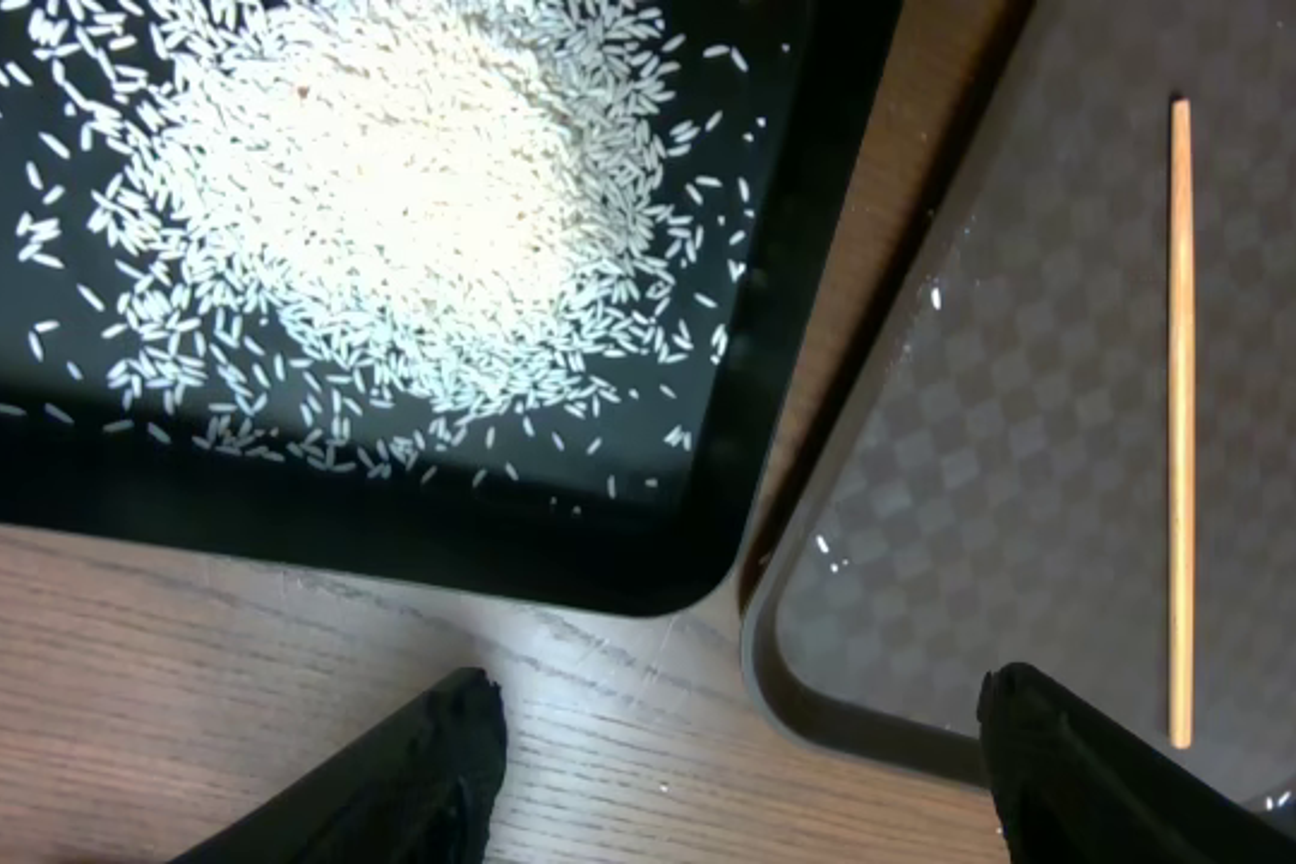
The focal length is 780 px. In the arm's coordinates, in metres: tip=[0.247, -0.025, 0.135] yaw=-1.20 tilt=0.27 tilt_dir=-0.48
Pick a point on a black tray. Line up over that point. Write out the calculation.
Black tray: at (637, 555)
Going straight down, the gripper lands at: (632, 416)
Offset right in the picture ≈ 0.000 m
Offset up in the picture ≈ -0.042 m
Picture right, in the arm's axes = (cos(yaw), sin(yaw)) = (cos(-1.20), sin(-1.20)) = (0.362, -0.932)
Picture up, in the arm's axes = (-sin(yaw), cos(yaw)) = (0.932, 0.362)
Move = offset right × picture right + offset up × picture up = 0.000 × (0.362, -0.932) + (-0.042) × (0.932, 0.362) = (-0.039, -0.015) m
Goal = tip + move = (0.247, -0.025) + (-0.039, -0.015) = (0.208, -0.040) m
Distance to move = √((-0.039)² + (-0.015)²) = 0.042 m
Lined up already (within 0.02 m)? 0.042 ≥ 0.02, so no
